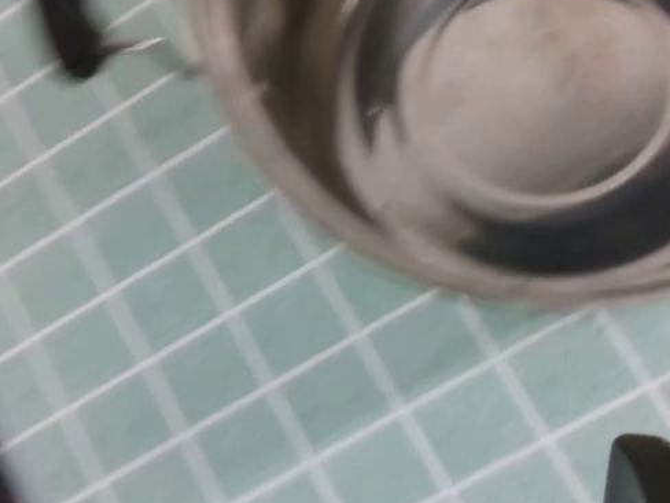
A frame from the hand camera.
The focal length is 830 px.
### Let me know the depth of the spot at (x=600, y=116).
The camera is separated from the spot at (x=600, y=116) by 37.0 centimetres.

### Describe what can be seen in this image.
A shiny metal pan or pot, partly cut off at the top and right, is seen over a pale green surface with a grid of white lines, with dark objects at some of the edges.

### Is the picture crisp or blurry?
The picture is somewhat blurry, with soft edges throughout.

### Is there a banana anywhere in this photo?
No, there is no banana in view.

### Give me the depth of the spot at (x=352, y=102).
Relative to the camera, the spot at (x=352, y=102) sits at a depth of 38.1 centimetres.

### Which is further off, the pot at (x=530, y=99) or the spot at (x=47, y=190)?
Between the spot at (x=47, y=190) and the pot at (x=530, y=99), the one that lies farther from the camera is the spot at (x=47, y=190).

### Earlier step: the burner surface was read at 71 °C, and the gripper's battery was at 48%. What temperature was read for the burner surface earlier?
The burner surface was read at 71 °C.

